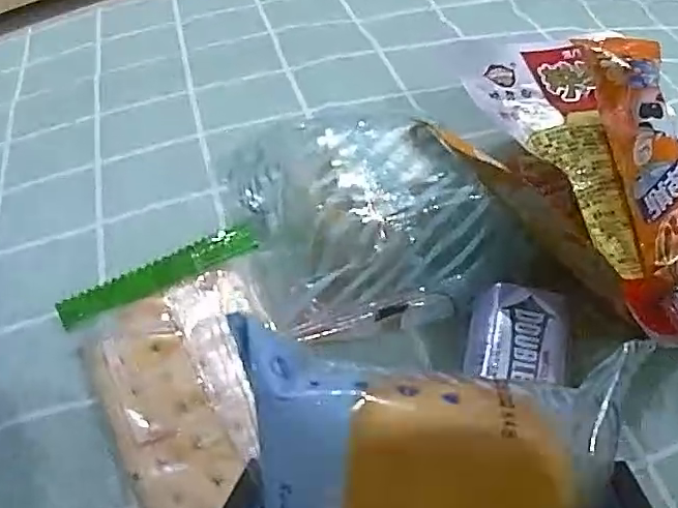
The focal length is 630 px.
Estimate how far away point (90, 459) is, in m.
0.165
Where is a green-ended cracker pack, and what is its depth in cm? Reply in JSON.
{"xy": [176, 408], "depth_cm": 16.2}
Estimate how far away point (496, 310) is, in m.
0.171
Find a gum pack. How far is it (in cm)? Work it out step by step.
Location: (512, 335)
Opposite edges: (469, 329), (568, 336)
Apparent size = sqrt((568 - 469)**2 + (336 - 329)**2) = 99 px
Physical size ~ 2.7 cm
Distance from the camera = focal length * physical size / apparent size = 630 * 2.7 / 99 = 17.2 cm
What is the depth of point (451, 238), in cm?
17.6
